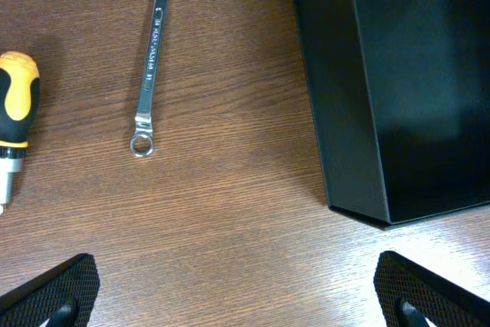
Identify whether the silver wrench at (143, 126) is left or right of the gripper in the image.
Left
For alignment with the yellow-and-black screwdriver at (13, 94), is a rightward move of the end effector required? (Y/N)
N
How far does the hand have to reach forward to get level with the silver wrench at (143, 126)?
0.15 metres
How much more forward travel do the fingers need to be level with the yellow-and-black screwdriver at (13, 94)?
0.13 metres
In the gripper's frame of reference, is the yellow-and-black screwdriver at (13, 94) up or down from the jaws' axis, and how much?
Up 0.03 metres
